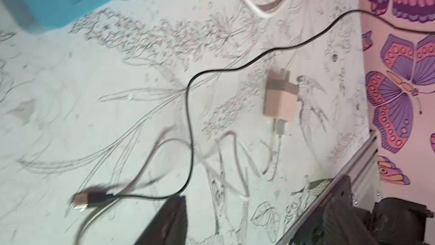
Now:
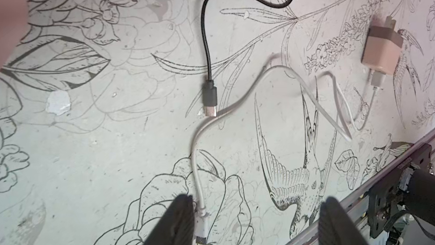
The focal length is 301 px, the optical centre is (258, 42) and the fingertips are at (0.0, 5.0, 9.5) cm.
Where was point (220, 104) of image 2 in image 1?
[108, 193]
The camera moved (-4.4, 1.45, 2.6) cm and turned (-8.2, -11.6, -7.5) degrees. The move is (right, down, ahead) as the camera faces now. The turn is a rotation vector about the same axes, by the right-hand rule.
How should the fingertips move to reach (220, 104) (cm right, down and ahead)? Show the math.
In image 1: (108, 193)
Lens distortion: small
With the camera's turn undone = (108, 193) rotated by (8.2, 11.6, 7.5) degrees = (170, 119)
Parallax in x = 170 - 220 = -50 px
Pixels from centre = 170 - 258 = -88 px
Depth = (focal length × move right - pixels from centre × move ahead) / parallax = (301 × (-4.4) - (-88) × 2.6) / (-50) = (-1324.4 - (-228.8)) / (-50) = -1095.6 / (-50) = 21.9 cm
Right of the camera ≈ -2.8 cm
Down from the camera ≈ 4.2 cm
Offset = (right, down, depth) - fingertips = (-2.8, 4.2, 21.9) - (0.0, 5.0, 9.5) = (-2.8, -0.8, 12.4) cm
Between the fingers? no
